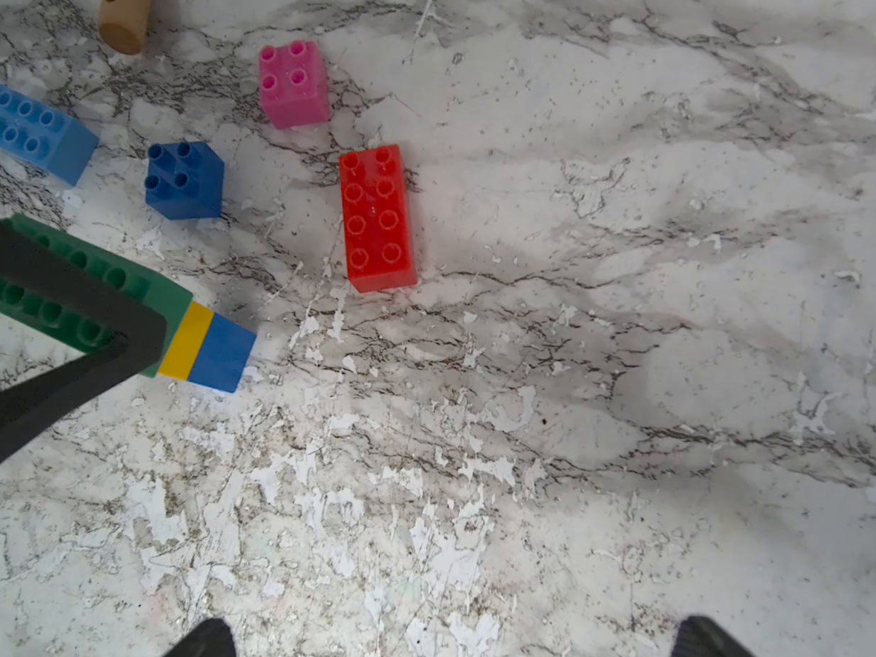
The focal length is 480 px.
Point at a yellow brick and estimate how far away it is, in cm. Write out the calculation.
Position in the image: (179, 357)
Edges: (171, 377), (202, 306)
Span in the image = √((202 - 171)² + (377 - 306)²) = 77 px
Physical span ≈ 3.1 cm
Distance = focal length × physical span / span in the image = 480 × 3.1 / 77 = 19.3 cm
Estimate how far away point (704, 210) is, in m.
0.239
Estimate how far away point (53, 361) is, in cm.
26.7
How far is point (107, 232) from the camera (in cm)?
27.7
